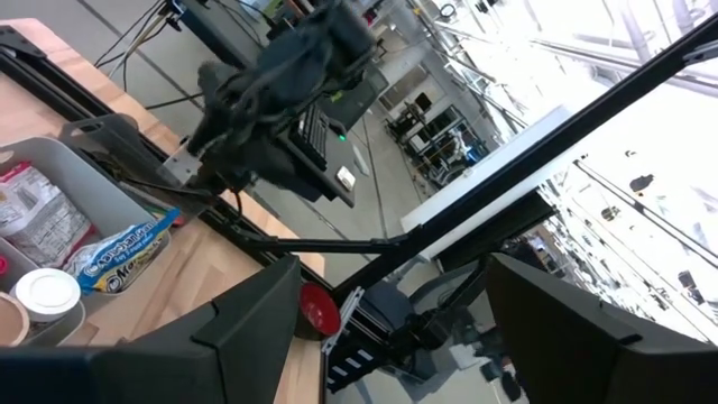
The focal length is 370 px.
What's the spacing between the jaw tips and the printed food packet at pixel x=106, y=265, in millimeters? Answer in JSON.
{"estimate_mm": 379}
